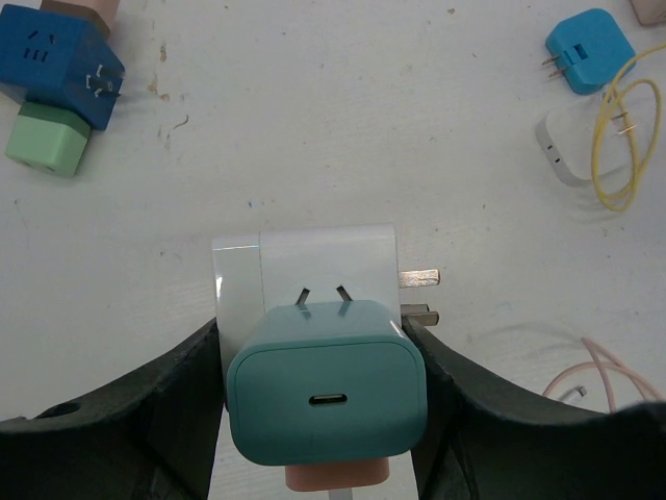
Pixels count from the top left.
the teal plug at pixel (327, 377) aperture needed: 4.2 centimeters
